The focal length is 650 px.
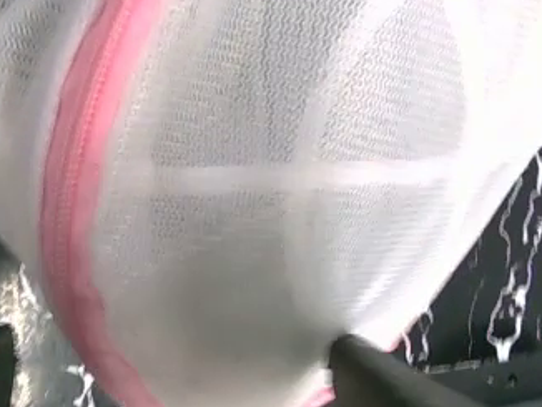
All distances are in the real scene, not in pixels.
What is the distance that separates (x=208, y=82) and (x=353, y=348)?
0.060 meters

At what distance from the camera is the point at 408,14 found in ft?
0.415

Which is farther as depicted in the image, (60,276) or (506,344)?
(506,344)

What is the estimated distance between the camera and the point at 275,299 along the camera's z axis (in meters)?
0.136

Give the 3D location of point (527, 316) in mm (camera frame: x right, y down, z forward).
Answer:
(132, 59, 351)

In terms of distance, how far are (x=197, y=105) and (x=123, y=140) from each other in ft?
0.049

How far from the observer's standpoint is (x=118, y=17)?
11.0cm

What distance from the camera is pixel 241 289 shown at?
0.133 m

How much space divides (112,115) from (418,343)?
24.0 centimetres

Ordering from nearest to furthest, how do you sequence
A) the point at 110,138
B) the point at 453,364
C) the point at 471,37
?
the point at 110,138 → the point at 471,37 → the point at 453,364

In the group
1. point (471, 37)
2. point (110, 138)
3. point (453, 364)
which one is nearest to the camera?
point (110, 138)

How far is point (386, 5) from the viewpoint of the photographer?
0.124m

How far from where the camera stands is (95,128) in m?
0.110

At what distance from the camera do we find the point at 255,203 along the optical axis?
0.128 meters

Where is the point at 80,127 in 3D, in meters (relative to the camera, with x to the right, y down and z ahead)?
(-0.033, -0.013, 0.110)

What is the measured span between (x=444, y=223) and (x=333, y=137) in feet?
0.119

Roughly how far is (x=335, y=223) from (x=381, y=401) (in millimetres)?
38

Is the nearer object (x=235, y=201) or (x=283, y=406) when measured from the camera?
(x=235, y=201)

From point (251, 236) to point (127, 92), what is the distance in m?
0.038

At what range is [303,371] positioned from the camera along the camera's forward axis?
14.6 centimetres

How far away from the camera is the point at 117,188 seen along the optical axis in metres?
0.117

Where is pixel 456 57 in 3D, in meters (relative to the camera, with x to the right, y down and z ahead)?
(0.035, -0.028, 0.135)

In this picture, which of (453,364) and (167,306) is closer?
(167,306)
